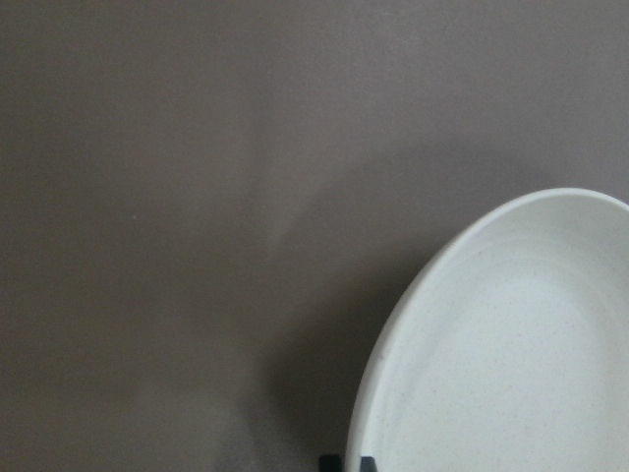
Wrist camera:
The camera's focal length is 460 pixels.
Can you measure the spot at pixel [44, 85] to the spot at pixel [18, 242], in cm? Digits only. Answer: 5.4
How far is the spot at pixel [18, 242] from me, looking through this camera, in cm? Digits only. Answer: 15.2
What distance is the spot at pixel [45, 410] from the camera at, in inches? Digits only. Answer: 6.1
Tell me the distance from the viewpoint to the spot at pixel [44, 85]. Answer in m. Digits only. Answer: 0.154
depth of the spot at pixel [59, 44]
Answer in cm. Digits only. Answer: 15.5
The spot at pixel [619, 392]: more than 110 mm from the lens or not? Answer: yes
